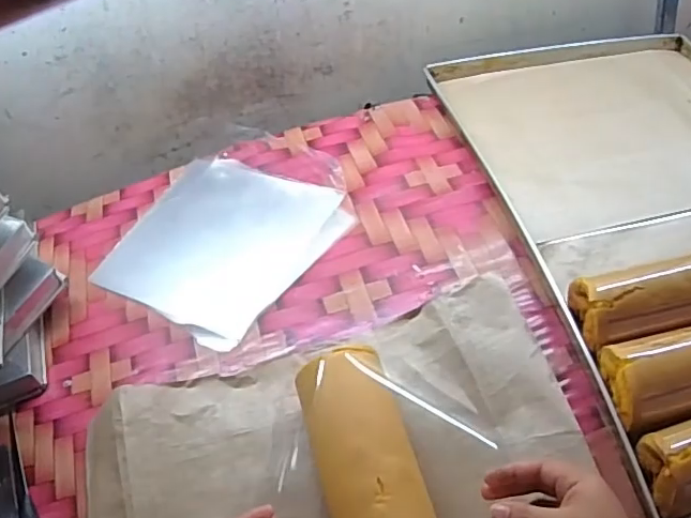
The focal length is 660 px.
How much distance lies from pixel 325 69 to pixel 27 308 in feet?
1.535

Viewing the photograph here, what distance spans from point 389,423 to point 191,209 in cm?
38.2

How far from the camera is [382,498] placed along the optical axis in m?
0.424

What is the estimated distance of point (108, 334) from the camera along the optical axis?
0.632 m

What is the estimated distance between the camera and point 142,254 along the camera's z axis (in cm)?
69.5

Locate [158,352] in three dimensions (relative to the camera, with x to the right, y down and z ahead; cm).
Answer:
(-17.8, 8.7, 60.6)

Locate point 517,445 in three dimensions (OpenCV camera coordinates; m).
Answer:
(0.138, 0.142, 0.490)

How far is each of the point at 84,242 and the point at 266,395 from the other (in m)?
0.326

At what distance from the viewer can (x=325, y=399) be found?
1.595ft

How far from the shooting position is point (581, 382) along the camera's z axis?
552mm

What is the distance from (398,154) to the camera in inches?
29.46

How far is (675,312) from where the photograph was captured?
0.504 metres

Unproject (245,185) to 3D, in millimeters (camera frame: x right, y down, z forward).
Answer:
(-112, -85, 744)

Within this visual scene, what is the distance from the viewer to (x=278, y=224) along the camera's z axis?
0.699 meters

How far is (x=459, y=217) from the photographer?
67.5 centimetres
